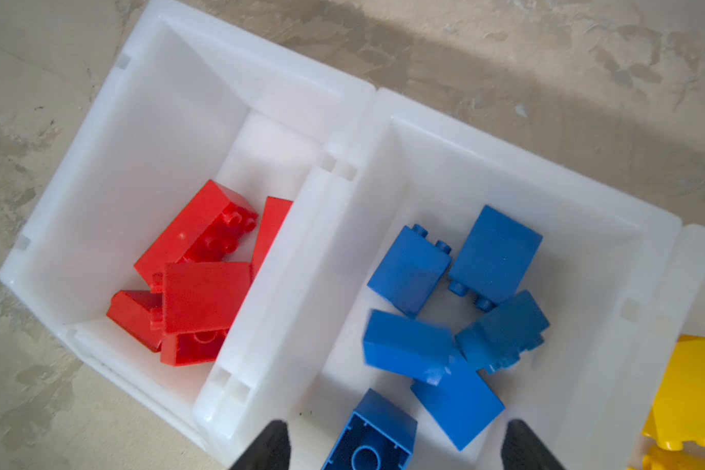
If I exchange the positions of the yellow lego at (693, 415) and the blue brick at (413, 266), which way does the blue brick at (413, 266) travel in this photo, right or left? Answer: right
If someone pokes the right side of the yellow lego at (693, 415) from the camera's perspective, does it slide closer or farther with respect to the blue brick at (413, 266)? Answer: closer
